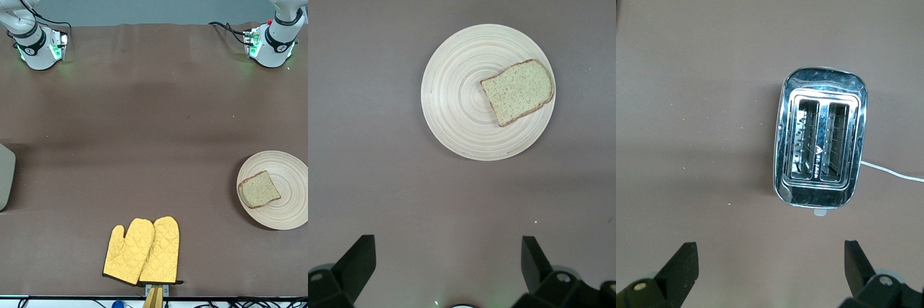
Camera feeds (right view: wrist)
The Euclidean distance from pixel (x=831, y=239) to the cream toaster at pixel (x=819, y=148) measures 32 centimetres.
From where the picture was taken, pixel (x=866, y=217) is about 62 centimetres away.
The z-distance from the camera to the cream toaster at pixel (x=819, y=148) is 43 centimetres.
The distance from the camera to pixel (x=636, y=183) is 64 centimetres.
In the real scene, pixel (x=866, y=217) and pixel (x=856, y=292) are separated by 55 centimetres, point to point.
Of pixel (x=727, y=277) and pixel (x=856, y=292), the lower depth value goes to pixel (x=856, y=292).
The distance from the camera to pixel (x=663, y=189) is 64 centimetres.
